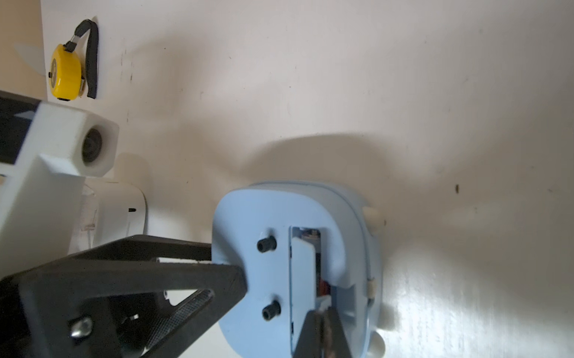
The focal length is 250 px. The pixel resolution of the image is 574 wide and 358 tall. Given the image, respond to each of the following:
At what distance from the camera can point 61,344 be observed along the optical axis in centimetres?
10.5

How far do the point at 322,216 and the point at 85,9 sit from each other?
438 mm

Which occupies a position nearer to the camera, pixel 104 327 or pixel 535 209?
pixel 535 209

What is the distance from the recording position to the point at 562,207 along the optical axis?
0.081m

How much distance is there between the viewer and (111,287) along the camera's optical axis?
11.4 centimetres

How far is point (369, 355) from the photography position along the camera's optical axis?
12.1 cm

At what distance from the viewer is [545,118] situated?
0.083 meters

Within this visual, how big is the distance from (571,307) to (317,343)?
0.318 ft

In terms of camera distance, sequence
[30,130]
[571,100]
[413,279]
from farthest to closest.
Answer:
[30,130], [413,279], [571,100]

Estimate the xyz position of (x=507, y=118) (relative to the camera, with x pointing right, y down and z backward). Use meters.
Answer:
(0.089, -0.023, -0.090)

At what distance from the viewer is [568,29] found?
79mm

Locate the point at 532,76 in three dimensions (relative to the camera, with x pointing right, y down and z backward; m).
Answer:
(0.095, -0.037, -0.085)

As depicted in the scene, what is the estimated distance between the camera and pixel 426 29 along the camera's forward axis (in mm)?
107

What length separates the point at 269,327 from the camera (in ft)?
0.418

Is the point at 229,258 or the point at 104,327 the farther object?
the point at 229,258

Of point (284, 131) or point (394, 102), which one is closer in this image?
point (394, 102)

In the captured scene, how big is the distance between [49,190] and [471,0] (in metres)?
0.216

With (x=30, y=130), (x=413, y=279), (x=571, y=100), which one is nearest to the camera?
(x=571, y=100)

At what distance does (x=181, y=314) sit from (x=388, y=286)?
0.116 meters

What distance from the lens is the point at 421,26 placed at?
108 mm

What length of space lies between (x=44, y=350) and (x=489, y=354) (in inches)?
6.91

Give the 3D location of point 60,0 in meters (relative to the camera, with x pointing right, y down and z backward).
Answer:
(-0.339, -0.251, -0.426)

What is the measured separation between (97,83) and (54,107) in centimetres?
24.7
